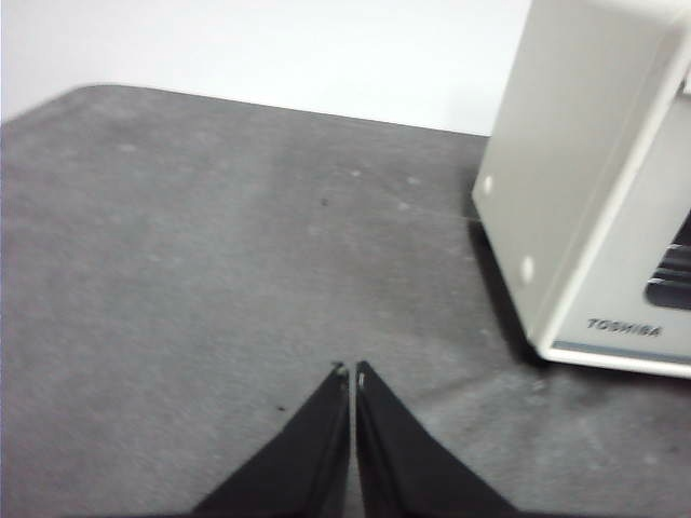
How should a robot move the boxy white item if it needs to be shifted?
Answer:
Support it firmly from both sides and move it slowly, since it looks too bulky for a small gripper to pinch.
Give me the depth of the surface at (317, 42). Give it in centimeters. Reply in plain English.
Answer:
Depth: 65.5 cm.
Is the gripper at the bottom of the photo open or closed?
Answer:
The gripper looks closed, with its two dark fingers together.
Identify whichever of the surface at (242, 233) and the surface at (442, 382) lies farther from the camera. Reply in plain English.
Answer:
That would be the surface at (242, 233).
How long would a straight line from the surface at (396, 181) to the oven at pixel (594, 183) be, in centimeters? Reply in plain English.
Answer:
I'd say 31.2 cm.
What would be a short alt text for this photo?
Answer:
White Toshiba appliance on a dark tabletop
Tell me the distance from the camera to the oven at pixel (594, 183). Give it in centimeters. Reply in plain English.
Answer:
Around 23.4 cm.
